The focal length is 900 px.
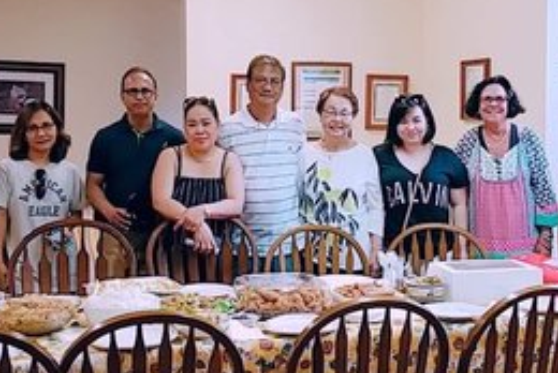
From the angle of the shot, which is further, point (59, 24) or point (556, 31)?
point (59, 24)

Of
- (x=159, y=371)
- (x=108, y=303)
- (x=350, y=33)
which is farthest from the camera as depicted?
(x=350, y=33)

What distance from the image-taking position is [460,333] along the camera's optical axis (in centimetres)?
256

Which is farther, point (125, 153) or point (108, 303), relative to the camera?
point (125, 153)

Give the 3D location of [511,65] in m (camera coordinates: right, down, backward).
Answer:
(1.33, -0.69, -5.09)

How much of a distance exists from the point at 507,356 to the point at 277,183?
1616mm

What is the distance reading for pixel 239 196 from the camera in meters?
3.58

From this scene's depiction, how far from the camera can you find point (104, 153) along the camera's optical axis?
12.8 feet

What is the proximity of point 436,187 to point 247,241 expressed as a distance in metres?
0.82

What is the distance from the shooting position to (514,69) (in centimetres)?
507

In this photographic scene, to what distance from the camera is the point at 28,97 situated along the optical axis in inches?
259

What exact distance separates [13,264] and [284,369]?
53.8 inches

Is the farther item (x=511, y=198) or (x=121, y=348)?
(x=511, y=198)

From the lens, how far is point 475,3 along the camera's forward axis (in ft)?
17.9

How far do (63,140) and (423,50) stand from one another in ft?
10.1

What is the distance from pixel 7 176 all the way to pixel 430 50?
129 inches

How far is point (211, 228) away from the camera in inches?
141

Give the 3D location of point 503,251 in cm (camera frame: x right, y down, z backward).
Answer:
(96, 28, -382)

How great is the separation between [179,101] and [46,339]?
462 centimetres

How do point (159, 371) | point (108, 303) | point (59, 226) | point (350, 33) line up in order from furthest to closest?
point (350, 33), point (59, 226), point (108, 303), point (159, 371)

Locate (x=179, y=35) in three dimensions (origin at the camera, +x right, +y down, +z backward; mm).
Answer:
(-764, -1162, -6915)

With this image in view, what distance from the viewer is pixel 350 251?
3616 millimetres

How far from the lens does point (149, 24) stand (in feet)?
22.3
